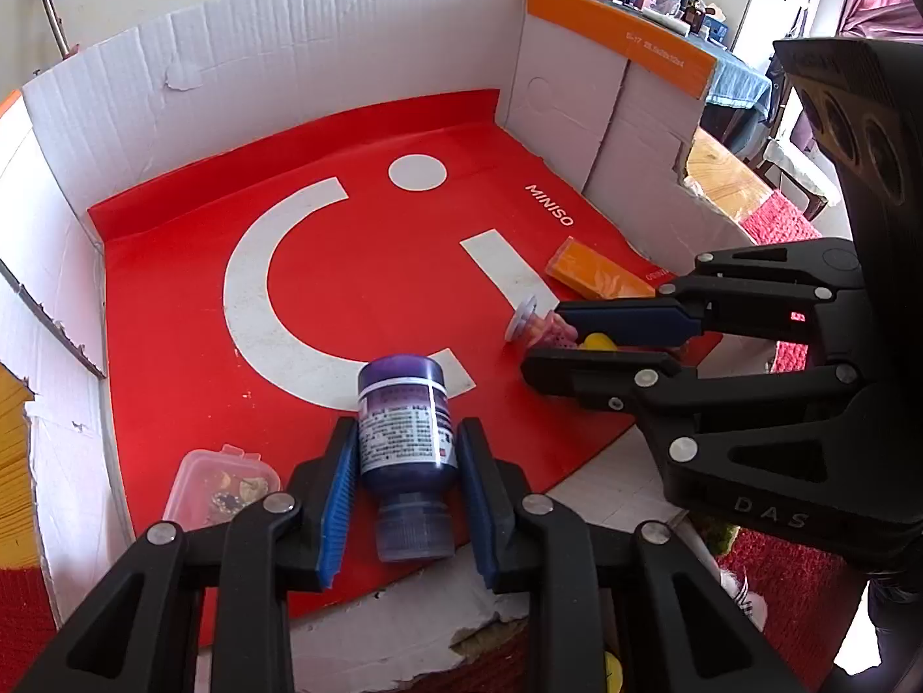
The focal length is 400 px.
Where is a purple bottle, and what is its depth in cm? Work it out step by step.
Location: (407, 436)
Edges: (360, 461), (454, 452)
Span in the image = sqrt((454 - 360)**2 + (461 - 452)**2) = 94 px
Actual span ~ 2.5 cm
Distance from the camera = focal length * actual span / span in the image = 400 * 2.5 / 94 = 10.6 cm
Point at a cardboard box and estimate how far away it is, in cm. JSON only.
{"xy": [602, 91], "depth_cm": 16.6}
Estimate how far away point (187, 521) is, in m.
0.095
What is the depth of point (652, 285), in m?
0.166
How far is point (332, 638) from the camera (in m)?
0.079
